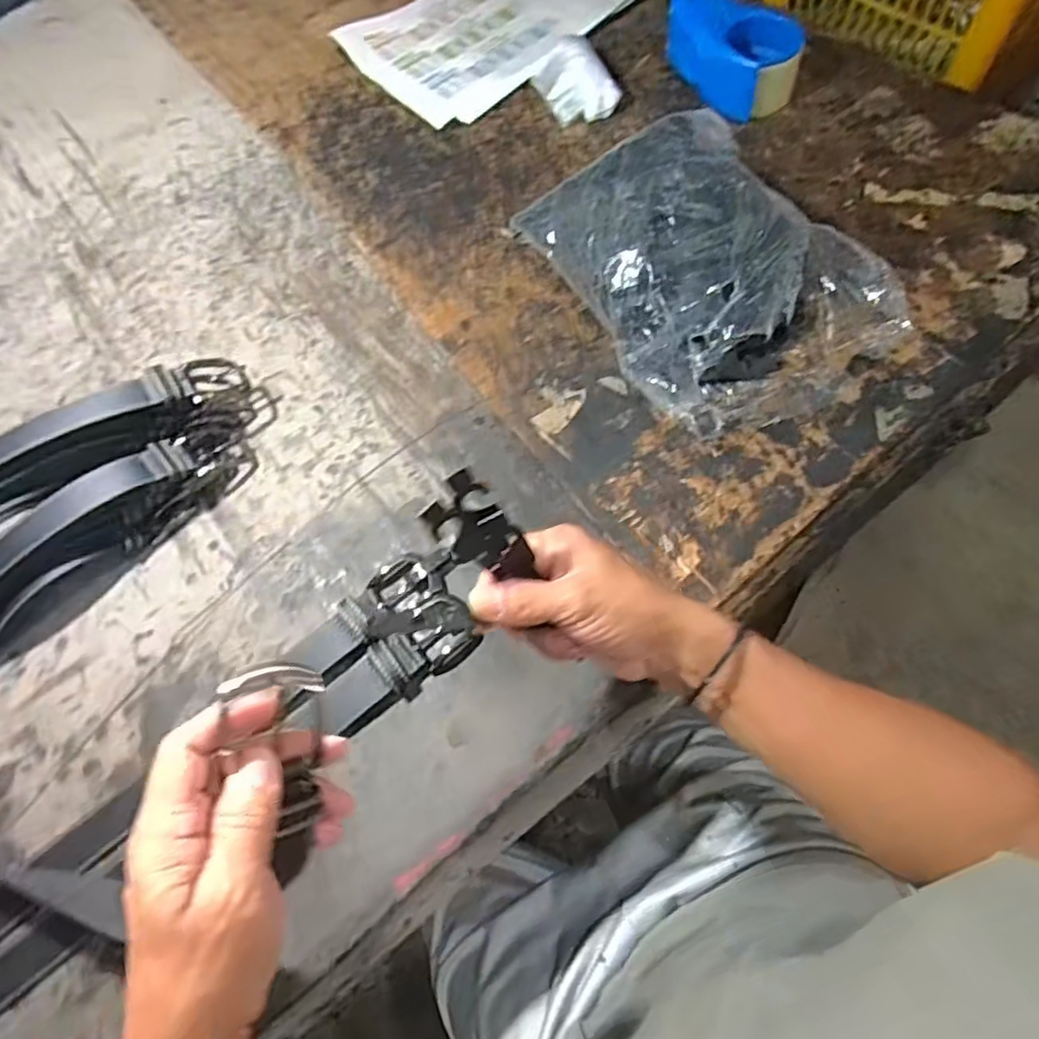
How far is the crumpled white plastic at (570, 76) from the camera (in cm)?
75.0
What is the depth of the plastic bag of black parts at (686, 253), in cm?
58.5
